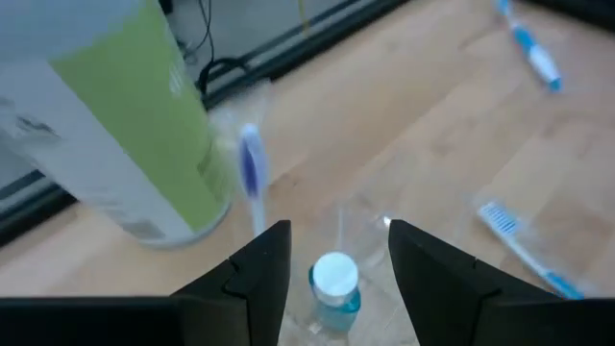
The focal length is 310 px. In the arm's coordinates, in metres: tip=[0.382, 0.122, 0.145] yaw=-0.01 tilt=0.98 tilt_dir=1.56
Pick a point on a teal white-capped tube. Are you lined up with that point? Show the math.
Teal white-capped tube: pixel (334, 282)
Spot straight below the gripper: (330, 281)
Gap right in the picture: about 0.002 m
Gap up in the picture: about 0.000 m
Picture right, in the arm's axes = (cos(yaw), sin(yaw)) = (cos(-0.01), sin(-0.01)) = (1.000, -0.010)
Picture up, in the arm's axes = (-sin(yaw), cos(yaw)) = (0.010, 1.000)
Move = gap right * picture right + gap up * picture up = 0.002 * (1.000, -0.010) + 0.000 * (0.010, 1.000) = (0.002, 0.000) m
New position = tip + move = (0.382, 0.122) + (0.002, 0.000) = (0.384, 0.122) m
Distance to move = sqrt(0.002^2 + 0.000^2) = 0.002 m
Lined up (within 0.02 m)? 0.002 < 0.02, so yes
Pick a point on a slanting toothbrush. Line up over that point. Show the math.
Slanting toothbrush: pixel (251, 172)
Spot straight below the gripper: (330, 281)
Gap right in the picture: about -0.035 m
Gap up in the picture: about 0.031 m
Picture right, in the arm's axes = (cos(yaw), sin(yaw)) = (cos(-0.01), sin(-0.01)) = (1.000, -0.010)
Picture up, in the arm's axes = (-sin(yaw), cos(yaw)) = (0.010, 1.000)
Move = gap right * picture right + gap up * picture up = -0.035 * (1.000, -0.010) + 0.031 * (0.010, 1.000) = (-0.035, 0.031) m
New position = tip + move = (0.382, 0.122) + (-0.035, 0.031) = (0.347, 0.153) m
Distance to move = sqrt((-0.035)^2 + 0.031^2) = 0.047 m
Already lined up (within 0.02 m)? 0.047 >= 0.02, so no
